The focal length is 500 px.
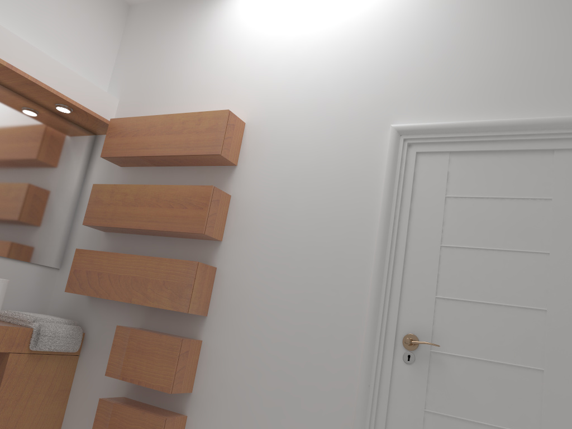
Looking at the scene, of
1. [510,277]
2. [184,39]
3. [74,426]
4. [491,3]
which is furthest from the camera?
[184,39]

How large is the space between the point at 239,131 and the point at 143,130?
1.89 ft

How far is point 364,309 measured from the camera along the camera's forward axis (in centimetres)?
209

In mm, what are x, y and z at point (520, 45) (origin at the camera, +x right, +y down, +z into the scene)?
(993, -715, 2095)

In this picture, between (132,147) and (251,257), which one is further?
(132,147)

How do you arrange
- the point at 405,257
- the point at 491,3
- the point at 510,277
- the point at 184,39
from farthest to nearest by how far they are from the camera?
the point at 184,39 > the point at 491,3 > the point at 405,257 > the point at 510,277

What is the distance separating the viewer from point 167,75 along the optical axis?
3068 millimetres

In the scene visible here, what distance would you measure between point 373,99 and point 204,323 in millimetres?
1359

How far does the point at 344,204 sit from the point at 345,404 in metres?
0.85

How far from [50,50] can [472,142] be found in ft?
7.97

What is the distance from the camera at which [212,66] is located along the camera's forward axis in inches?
114

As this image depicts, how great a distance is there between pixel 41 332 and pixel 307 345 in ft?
4.51

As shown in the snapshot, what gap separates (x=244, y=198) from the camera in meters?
2.54

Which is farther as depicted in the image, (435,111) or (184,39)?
(184,39)

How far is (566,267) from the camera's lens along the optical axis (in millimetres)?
1786

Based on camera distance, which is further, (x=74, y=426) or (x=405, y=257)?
(x=74, y=426)

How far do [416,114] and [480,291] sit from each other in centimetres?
83

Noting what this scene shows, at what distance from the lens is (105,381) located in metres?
2.62

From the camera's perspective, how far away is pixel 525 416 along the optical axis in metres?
1.72

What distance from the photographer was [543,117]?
1972 millimetres

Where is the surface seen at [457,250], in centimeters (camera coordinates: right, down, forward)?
(69, 14, 198)

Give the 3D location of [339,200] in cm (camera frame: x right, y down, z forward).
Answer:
(25, -7, 228)

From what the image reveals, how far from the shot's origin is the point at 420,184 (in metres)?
2.12
